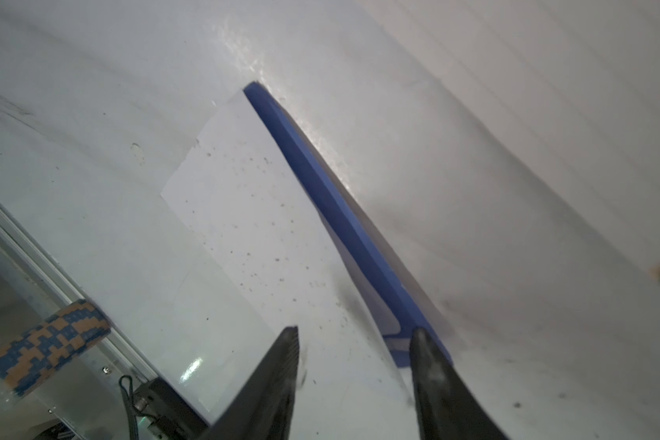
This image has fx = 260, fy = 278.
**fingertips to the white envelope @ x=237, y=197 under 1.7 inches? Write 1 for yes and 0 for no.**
0

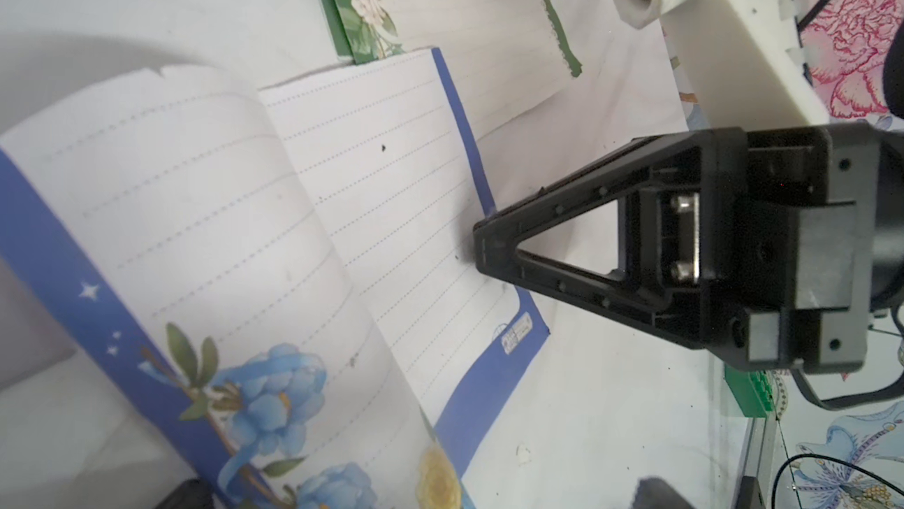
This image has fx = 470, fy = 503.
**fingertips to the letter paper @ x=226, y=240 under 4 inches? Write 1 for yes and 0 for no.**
1

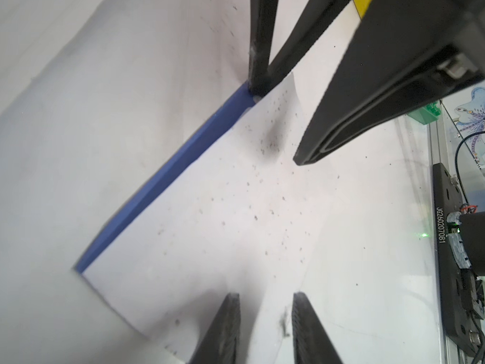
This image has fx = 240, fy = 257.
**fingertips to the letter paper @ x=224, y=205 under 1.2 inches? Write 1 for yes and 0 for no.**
0

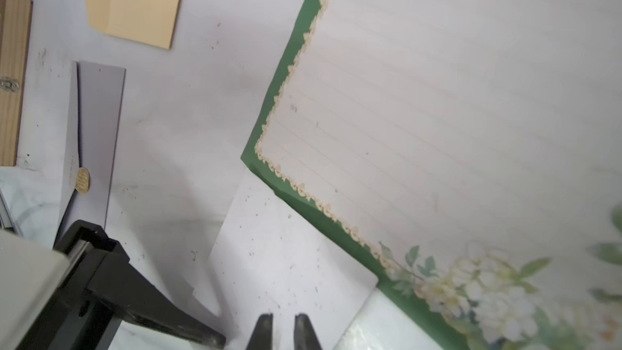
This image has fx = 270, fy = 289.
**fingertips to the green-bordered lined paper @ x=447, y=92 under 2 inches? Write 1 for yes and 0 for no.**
0

